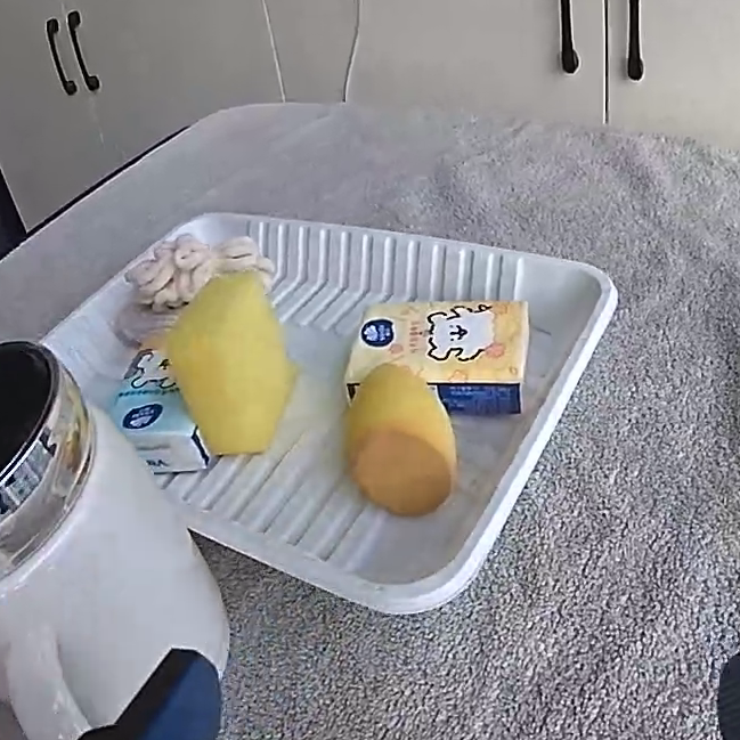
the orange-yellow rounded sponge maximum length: 6 cm
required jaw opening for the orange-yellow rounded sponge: 4 cm
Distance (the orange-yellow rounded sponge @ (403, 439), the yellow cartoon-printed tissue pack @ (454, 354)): 6 cm
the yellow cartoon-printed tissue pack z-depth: 29 cm
